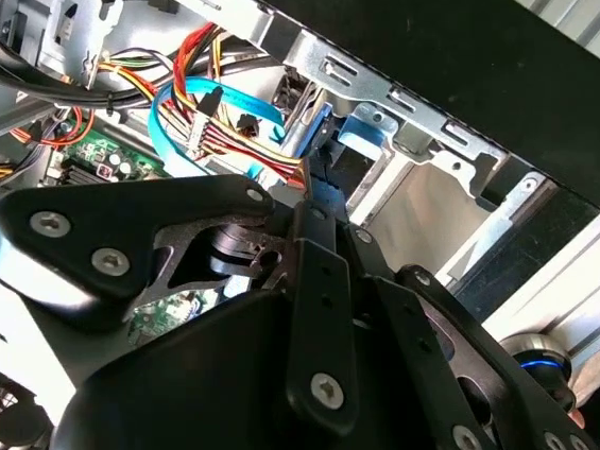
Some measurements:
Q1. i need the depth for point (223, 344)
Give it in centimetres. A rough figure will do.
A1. About 7 centimetres.

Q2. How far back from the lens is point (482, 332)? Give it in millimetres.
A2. About 112 millimetres.

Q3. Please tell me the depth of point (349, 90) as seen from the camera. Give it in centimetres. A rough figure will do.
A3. About 14 centimetres.

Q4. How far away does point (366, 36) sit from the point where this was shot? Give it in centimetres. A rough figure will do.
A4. About 12 centimetres.

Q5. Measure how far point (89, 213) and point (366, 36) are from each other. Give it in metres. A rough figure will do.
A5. About 0.09 metres.

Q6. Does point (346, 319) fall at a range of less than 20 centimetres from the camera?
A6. Yes.

